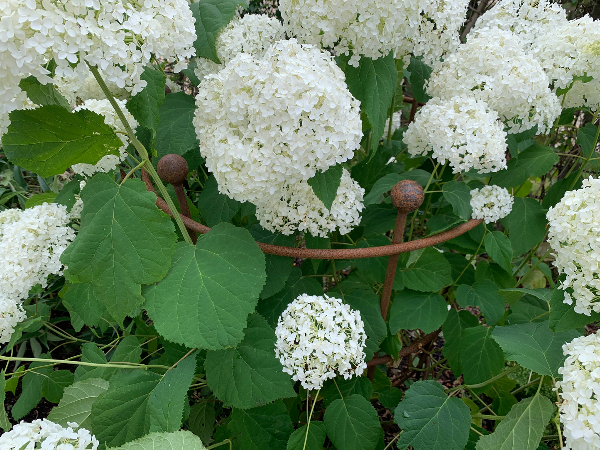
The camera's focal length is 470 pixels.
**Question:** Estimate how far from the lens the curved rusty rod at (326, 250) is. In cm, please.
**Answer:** 60 cm

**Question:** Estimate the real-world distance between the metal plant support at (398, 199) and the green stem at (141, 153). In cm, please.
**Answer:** 31 cm

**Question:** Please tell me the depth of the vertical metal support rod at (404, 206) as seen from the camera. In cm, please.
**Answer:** 56 cm

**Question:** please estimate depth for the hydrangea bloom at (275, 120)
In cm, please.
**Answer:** 51 cm

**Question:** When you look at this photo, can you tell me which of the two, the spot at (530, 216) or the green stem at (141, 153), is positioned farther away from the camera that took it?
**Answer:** the spot at (530, 216)

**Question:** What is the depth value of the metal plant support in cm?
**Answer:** 56 cm

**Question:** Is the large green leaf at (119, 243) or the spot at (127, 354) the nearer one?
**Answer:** the large green leaf at (119, 243)

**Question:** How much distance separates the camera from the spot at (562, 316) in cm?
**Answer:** 51 cm

